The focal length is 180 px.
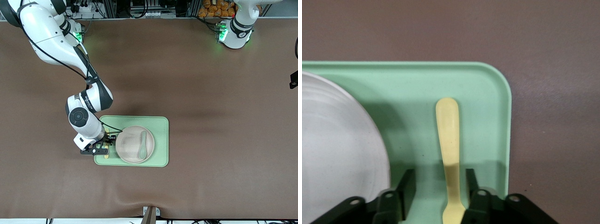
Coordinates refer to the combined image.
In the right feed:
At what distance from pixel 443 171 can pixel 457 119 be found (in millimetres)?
55

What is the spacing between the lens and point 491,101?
176 millimetres

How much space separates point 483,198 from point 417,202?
100mm

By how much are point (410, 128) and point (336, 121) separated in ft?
0.257

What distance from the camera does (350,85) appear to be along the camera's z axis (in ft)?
0.599

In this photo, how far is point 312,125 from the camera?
0.186 m

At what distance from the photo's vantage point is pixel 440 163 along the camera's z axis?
18.1 cm

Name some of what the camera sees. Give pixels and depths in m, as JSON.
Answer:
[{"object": "fork", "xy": [450, 154], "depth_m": 0.172}]

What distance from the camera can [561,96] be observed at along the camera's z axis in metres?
0.176

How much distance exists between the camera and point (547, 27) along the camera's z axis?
174mm

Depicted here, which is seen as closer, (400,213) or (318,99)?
(400,213)

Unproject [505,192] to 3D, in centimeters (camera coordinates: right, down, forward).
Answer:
(5.1, 7.6, 17.0)

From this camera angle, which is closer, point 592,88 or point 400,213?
point 400,213

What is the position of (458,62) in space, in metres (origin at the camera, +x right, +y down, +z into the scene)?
(0.007, -0.047, 0.169)

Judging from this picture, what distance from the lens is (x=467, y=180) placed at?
138 millimetres

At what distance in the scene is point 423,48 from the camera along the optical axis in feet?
0.593

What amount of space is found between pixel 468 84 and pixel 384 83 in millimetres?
85
